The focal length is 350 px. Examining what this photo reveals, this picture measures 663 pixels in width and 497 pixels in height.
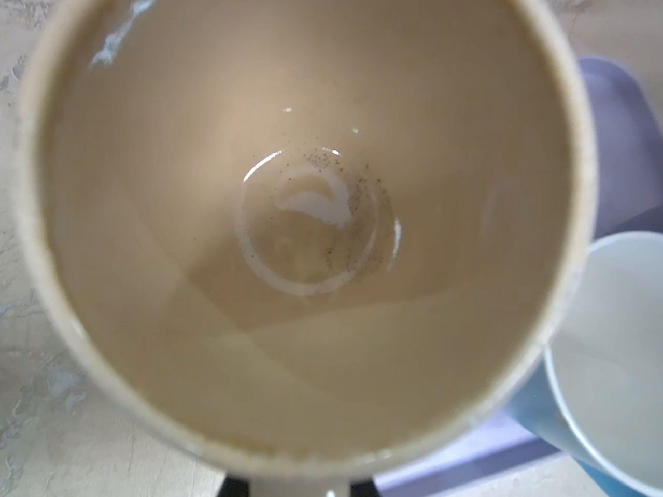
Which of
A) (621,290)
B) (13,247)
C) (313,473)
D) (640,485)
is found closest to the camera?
(313,473)

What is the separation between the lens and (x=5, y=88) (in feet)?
0.761

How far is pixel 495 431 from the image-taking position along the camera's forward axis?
221mm

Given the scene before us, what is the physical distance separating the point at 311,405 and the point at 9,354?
247 millimetres

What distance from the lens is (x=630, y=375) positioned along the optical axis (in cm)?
17.1

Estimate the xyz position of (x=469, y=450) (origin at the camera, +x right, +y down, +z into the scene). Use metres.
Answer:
(0.081, 0.112, 0.218)

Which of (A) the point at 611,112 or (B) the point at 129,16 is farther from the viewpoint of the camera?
(A) the point at 611,112

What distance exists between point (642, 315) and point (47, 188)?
0.695 feet

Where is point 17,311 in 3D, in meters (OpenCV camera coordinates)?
(-0.204, 0.039, 0.208)

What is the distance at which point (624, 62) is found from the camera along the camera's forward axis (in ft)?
0.922

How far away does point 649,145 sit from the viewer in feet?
0.859

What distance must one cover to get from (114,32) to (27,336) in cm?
23.7

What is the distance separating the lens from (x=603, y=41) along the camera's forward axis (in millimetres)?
283

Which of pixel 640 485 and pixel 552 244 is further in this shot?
pixel 640 485

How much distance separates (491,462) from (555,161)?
216 mm

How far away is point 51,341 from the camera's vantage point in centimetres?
20.7

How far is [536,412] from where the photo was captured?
137 millimetres

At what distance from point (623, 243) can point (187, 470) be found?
9.44 inches

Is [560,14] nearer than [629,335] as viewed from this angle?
No

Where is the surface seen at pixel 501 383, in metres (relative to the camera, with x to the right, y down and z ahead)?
(0.023, 0.017, 0.050)

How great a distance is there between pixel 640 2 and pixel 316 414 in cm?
39.5

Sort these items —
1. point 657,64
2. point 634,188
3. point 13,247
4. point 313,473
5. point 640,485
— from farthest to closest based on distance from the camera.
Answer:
point 657,64 → point 634,188 → point 13,247 → point 640,485 → point 313,473

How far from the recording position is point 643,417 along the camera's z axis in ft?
0.518
